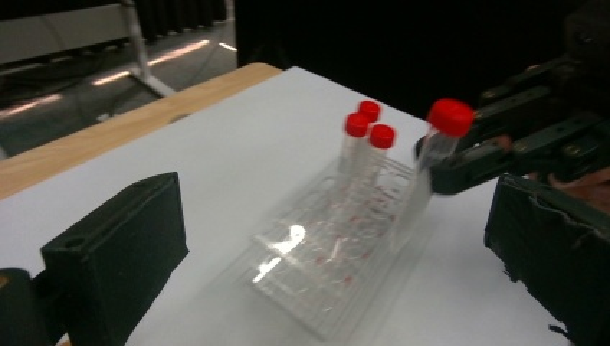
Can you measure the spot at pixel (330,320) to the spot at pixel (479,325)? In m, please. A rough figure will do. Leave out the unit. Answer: 0.13
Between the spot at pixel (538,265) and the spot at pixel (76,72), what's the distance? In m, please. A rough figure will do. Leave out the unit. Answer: 2.19
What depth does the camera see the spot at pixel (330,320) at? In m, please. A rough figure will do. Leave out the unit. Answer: 0.26
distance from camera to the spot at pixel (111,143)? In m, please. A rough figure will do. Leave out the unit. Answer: 0.43
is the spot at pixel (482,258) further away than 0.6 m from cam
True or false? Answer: False.
